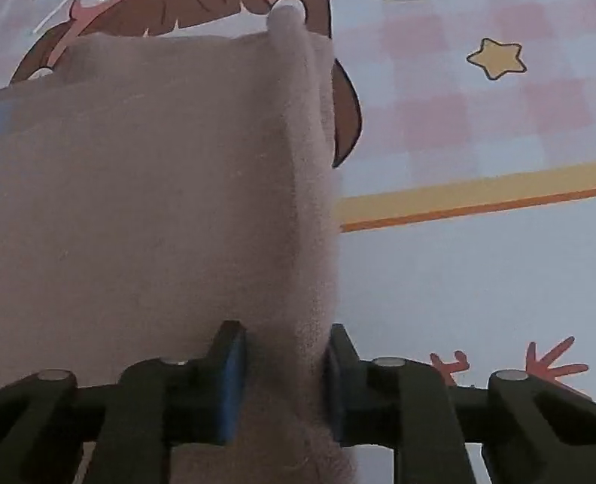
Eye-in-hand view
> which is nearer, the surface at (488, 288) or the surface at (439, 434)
surface at (439, 434)
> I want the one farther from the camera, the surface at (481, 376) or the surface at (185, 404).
surface at (481, 376)
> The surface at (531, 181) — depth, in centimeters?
18.9
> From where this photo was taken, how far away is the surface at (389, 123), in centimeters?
21.6
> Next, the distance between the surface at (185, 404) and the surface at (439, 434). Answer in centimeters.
4.0
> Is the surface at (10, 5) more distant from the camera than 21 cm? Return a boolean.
True
